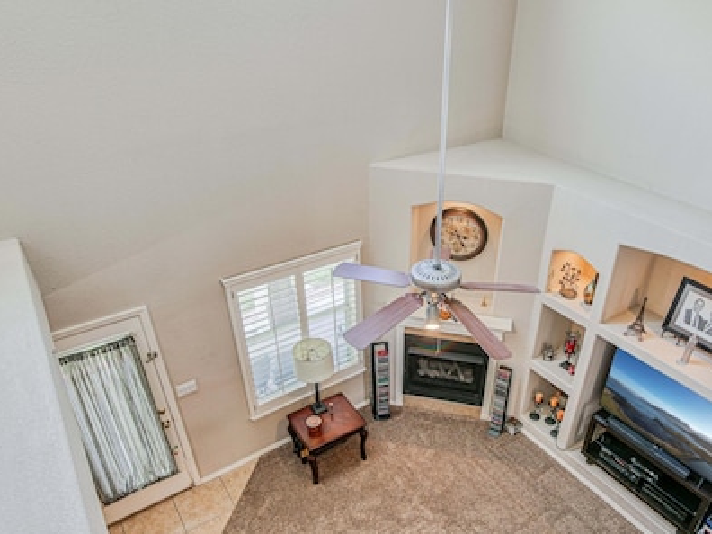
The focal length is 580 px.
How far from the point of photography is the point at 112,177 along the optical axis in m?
4.32

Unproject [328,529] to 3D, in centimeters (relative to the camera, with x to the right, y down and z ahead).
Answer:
(-24, 238, 520)

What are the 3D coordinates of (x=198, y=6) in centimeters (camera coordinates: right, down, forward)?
(-105, -177, 421)

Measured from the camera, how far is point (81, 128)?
4.10 metres

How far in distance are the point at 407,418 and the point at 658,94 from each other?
13.2 feet

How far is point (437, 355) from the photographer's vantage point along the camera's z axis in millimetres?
6163

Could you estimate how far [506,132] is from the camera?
619 centimetres

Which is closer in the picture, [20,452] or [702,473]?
[20,452]

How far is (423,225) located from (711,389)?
2.89 m

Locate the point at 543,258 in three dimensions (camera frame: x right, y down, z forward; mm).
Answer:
(1735, -81, 5199)

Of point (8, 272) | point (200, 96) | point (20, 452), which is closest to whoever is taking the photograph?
point (20, 452)

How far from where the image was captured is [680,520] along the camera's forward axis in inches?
185

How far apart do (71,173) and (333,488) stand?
3.53m

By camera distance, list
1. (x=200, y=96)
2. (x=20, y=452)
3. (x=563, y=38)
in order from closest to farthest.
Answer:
(x=20, y=452) < (x=200, y=96) < (x=563, y=38)

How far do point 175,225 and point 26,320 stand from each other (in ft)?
5.40

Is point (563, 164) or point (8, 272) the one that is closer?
point (8, 272)

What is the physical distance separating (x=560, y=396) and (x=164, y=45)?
4839 mm

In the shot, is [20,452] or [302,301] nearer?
[20,452]

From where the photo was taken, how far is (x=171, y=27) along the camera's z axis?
4.17m

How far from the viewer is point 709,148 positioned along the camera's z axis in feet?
14.3

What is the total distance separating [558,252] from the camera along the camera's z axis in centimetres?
522

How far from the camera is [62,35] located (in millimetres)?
3846

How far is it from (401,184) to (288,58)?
1.44 metres
